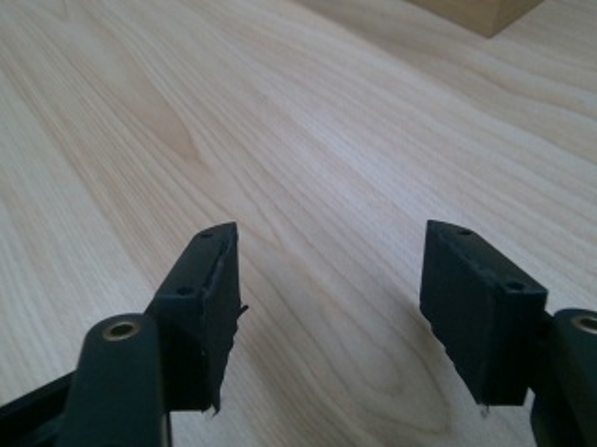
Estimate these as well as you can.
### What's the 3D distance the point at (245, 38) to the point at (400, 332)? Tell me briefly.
That's roughly 15.2 cm.

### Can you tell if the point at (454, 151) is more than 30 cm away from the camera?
no

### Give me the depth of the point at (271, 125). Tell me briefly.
I'd estimate 15.8 cm.

